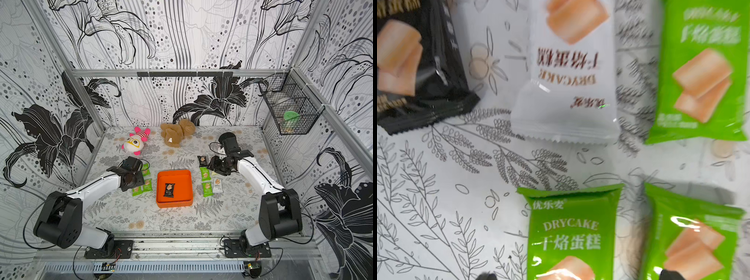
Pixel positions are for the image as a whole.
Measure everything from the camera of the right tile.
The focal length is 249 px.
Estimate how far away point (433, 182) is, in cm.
13.8
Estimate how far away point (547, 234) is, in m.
0.126
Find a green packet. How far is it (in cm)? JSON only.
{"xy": [694, 245], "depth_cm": 12.8}
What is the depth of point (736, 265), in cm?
14.4
